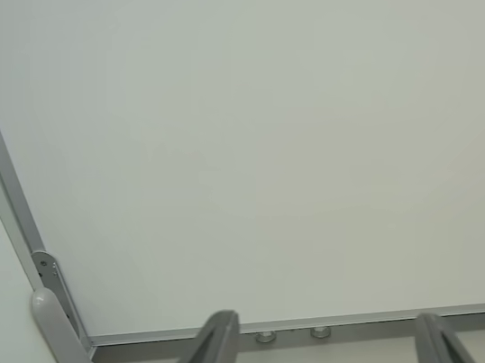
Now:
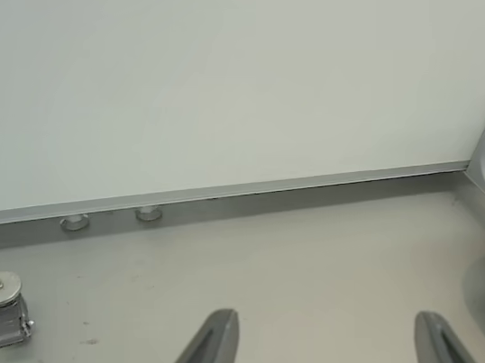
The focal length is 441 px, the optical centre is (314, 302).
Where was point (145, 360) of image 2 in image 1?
out of view
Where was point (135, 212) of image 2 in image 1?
[311, 330]
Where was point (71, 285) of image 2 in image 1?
out of view
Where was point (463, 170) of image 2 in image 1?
out of view
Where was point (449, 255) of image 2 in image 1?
out of view
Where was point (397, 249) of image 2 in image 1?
out of view
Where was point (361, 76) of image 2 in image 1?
out of view
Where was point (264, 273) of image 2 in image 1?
out of view
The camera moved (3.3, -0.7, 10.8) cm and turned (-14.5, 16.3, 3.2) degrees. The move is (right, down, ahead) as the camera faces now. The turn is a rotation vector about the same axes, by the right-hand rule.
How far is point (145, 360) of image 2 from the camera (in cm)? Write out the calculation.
Same point in image 1: out of view, so can't triangulate
Estimated depth ≈ 52.3 cm
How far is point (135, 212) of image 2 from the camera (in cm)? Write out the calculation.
Same point in image 1: (311, 330)
Lens distortion: small
Corrected for the turn = (311, 330) rotated by (14.5, -16.3, -3.2) degrees = (178, 219)
Shift in x = 178 − 135 = 43 px
Pixels from centre = 178 − 314 = -136 px
Depth = (focal length × move right − pixels from centre × move ahead) / shift = (441 × 3.3 − (-136) × 10.8) / 43 = (1455.3 − (-1468.8)) / 43 = 2924.1 / 43 = 68.0 cm
